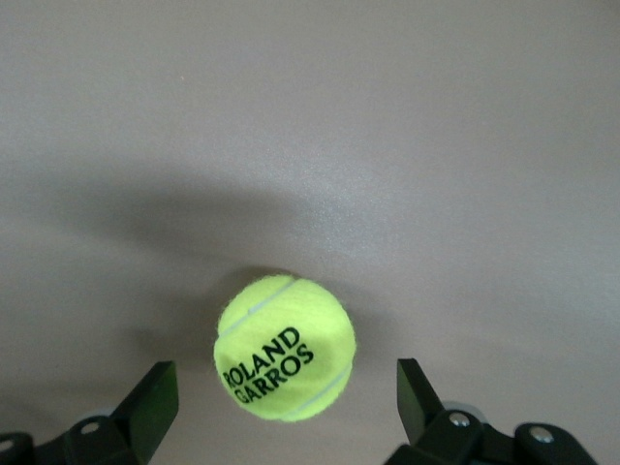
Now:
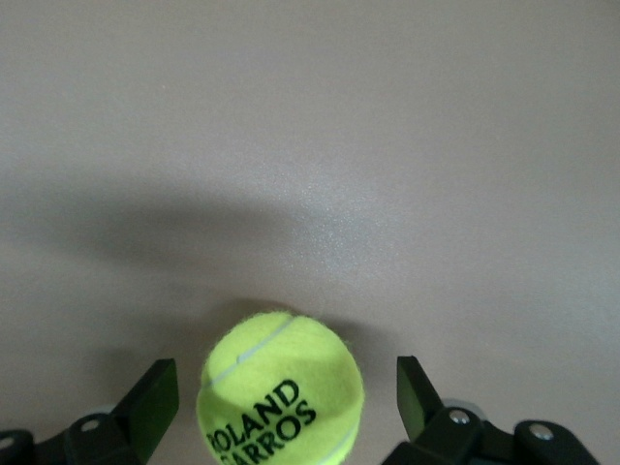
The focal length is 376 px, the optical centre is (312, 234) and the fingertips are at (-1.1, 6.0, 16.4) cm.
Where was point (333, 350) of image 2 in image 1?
[330, 306]
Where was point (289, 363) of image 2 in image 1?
[291, 314]
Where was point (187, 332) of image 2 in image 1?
[197, 306]
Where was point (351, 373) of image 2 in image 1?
[344, 325]
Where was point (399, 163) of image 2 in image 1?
[392, 146]
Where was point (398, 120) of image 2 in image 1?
[392, 107]
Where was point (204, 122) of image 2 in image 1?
[218, 109]
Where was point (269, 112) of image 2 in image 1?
[276, 101]
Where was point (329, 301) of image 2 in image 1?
[328, 269]
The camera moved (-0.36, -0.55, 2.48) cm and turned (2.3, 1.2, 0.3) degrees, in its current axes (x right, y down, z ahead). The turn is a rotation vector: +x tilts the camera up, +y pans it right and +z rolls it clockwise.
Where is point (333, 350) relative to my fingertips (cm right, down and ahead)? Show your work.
In image 1: (330, 306)
Lens distortion: small
Without the rotation = (330, 306) rotated by (-2.3, -1.2, -0.3) degrees = (323, 322)
Disparity in y = 322 - 350 = -28 px
Pixels from centre = 322 - 234 = 88 px
Depth = (focal length · move down - pixels from centre · move ahead) / disparity = (376 · (-0.55) - 88 · 2.48) / (-28) = (-206.8 - 218.24) / (-28) = -425.04 / (-28) = 15.2 cm
Right of the camera = (x - centre x) · depth / focal length = (333 - 312) · 15.2 / 376 = 0.8 cm
Down from the camera = (y - centre y) · depth / focal length = (350 - 234) · 15.2 / 376 = 4.7 cm
Offset = (right, down, depth) - fingertips = (0.8, 4.7, 15.2) - (-1.1, 6.0, 16.4) = (1.9, -1.3, -1.2) cm
Between the fingers? maybe
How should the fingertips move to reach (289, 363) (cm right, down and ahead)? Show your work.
In image 1: (291, 314)
Lens distortion: small
Without the rotation = (291, 314) rotated by (-2.3, -1.2, -0.3) degrees = (283, 330)
Disparity in y = 330 - 363 = -33 px
Pixels from centre = 330 - 234 = 96 px
Depth = (focal length · move down - pixels from centre · move ahead) / disparity = (376 · (-0.55) - 96 · 2.48) / (-33) = (-206.8 - 238.08) / (-33) = -444.88 / (-33) = 13.5 cm
Right of the camera = (x - centre x) · depth / focal length = (289 - 312) · 13.5 / 376 = -0.8 cm
Down from the camera = (y - centre y) · depth / focal length = (363 - 234) · 13.5 / 376 = 4.6 cm
Offset = (right, down, depth) - fingertips = (-0.8, 4.6, 13.5) - (-1.1, 6.0, 16.4) = (0.3, -1.4, -2.9) cm
Between the fingers? maybe
